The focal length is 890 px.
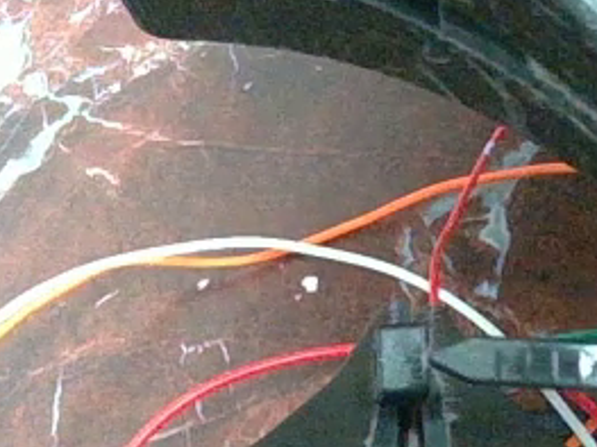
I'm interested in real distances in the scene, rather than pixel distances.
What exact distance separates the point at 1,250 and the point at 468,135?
0.113 meters

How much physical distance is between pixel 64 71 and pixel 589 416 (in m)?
0.159

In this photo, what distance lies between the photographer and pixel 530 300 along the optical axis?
0.156 meters

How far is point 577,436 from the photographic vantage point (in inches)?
5.62

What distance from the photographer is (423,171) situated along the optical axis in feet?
0.584

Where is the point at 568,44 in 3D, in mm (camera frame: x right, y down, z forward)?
(24, -16, 78)

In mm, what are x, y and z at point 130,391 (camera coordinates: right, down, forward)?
(-33, 34, 185)

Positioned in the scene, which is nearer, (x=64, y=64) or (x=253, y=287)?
(x=253, y=287)

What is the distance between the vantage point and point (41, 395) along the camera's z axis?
0.194 meters

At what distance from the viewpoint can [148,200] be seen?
0.205 metres

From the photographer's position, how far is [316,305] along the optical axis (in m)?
0.175

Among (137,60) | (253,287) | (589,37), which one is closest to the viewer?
(589,37)

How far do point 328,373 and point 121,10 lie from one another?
12.0 centimetres

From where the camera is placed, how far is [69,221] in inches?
8.36

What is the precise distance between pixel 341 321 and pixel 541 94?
8.9 cm

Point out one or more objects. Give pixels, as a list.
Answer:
- wires (150,255)

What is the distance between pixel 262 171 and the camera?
0.195 metres

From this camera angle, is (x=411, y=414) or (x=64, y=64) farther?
(x=64, y=64)
